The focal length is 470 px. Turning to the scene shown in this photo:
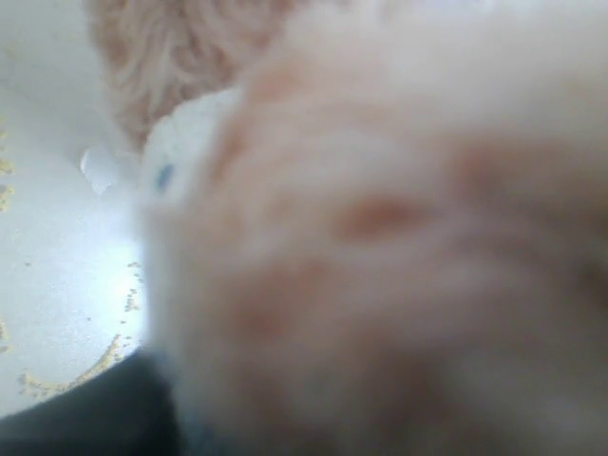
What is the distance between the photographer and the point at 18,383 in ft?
0.587

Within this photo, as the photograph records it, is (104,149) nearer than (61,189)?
No

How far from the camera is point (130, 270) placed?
0.775 feet

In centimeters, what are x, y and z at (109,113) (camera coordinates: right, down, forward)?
(-9.0, -4.4, 22.1)

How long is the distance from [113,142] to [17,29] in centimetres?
6.2

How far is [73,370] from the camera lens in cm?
20.4

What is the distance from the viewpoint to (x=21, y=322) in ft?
0.589

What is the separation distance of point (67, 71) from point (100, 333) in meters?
0.117

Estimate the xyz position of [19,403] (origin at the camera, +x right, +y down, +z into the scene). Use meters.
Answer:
(-0.108, 0.075, 0.180)

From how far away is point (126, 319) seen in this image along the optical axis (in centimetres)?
23.5

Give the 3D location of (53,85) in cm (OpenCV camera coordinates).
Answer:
(-10.0, -4.9, 19.1)

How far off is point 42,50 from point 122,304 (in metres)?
0.120

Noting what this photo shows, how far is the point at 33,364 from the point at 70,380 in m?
0.023

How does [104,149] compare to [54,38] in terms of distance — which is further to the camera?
[104,149]

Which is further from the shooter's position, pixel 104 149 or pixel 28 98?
pixel 104 149

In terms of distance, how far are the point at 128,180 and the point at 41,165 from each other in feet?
0.167

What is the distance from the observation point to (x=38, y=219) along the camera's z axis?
18.5 centimetres

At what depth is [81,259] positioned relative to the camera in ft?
0.677

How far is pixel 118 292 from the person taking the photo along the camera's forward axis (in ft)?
0.751

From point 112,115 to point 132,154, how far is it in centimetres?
2.2

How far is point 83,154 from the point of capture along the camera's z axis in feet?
0.677
